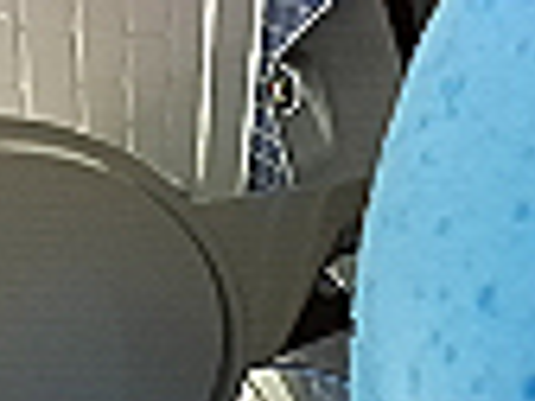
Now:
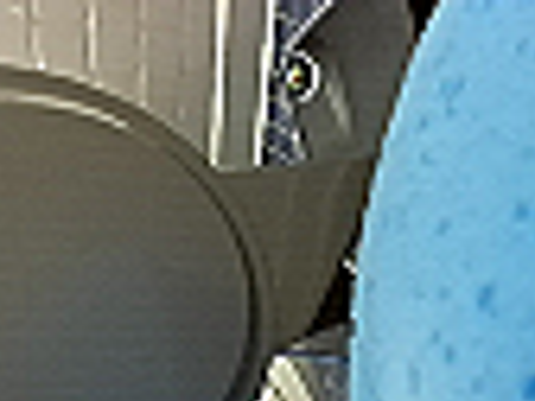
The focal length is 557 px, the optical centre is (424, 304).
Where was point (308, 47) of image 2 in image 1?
[293, 60]
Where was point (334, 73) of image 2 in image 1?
[319, 89]
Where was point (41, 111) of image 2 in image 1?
[27, 161]
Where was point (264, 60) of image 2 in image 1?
[251, 66]
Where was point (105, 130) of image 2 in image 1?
[87, 176]
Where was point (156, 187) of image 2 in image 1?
[136, 228]
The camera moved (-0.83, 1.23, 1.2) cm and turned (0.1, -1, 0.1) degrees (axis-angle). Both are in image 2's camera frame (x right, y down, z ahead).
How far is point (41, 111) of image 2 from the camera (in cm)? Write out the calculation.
In image 1: (27, 161)
Lens distortion: small
Without the rotation = (27, 161) rotated by (-0.1, 1, -0.1) degrees = (41, 164)
Shift in y = 164 - 111 = 53 px
Pixels from centre = 164 - 304 = -140 px
Depth = (focal length * move down - pixels from centre * move ahead) / shift = (557 * 1.23 - (-140) * 1.2) / 53 = (685.11 - (-168)) / 53 = 853.11 / 53 = 16.1 cm
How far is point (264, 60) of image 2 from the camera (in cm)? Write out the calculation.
In image 1: (251, 66)
Lens distortion: small
Without the rotation = (251, 66) rotated by (-0.1, 1, -0.1) degrees = (261, 69)
Shift in y = 69 - 60 = 9 px, too small to triangulate
Depth: about 104.7 cm
